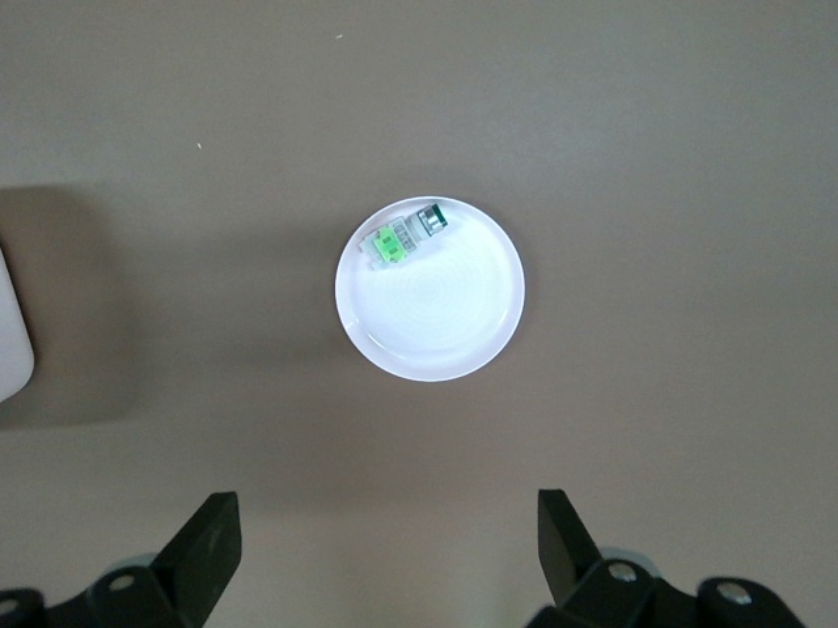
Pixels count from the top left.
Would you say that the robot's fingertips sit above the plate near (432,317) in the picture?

No

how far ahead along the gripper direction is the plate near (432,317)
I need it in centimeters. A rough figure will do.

Approx. 36 centimeters

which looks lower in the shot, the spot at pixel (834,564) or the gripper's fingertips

The spot at pixel (834,564)

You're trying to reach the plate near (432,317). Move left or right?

Right

